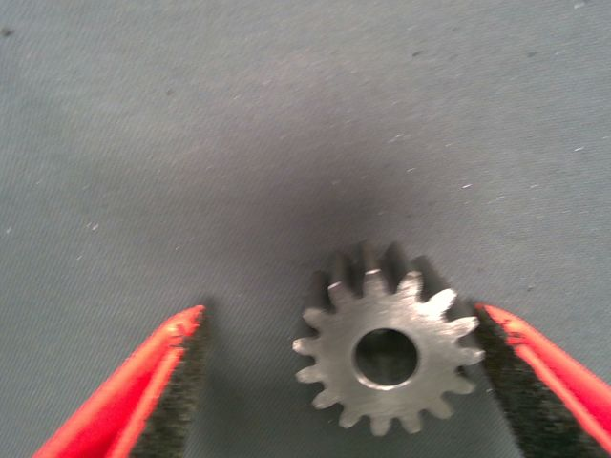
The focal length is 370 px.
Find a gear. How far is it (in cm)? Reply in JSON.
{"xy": [376, 312], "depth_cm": 7.9}
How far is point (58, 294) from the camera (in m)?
0.11
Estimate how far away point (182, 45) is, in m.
0.09
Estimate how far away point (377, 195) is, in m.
0.10
